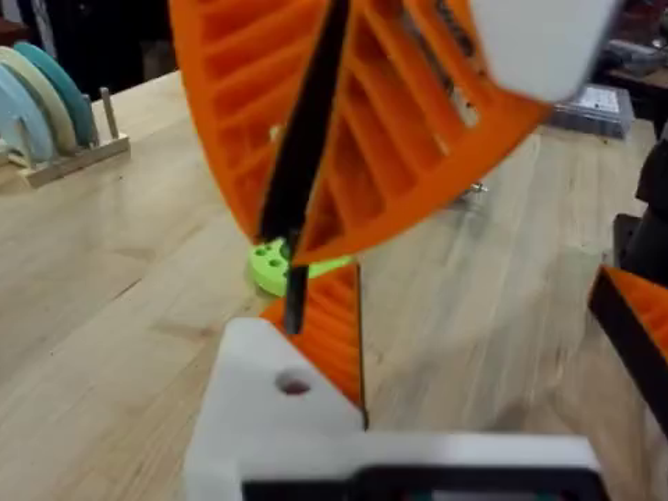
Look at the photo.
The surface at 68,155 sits 57 centimetres from the camera.
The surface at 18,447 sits 30 centimetres from the camera.
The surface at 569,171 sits 66 centimetres from the camera.
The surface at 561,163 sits 68 centimetres from the camera.
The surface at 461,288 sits 45 centimetres from the camera.
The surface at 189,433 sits 32 centimetres from the camera.
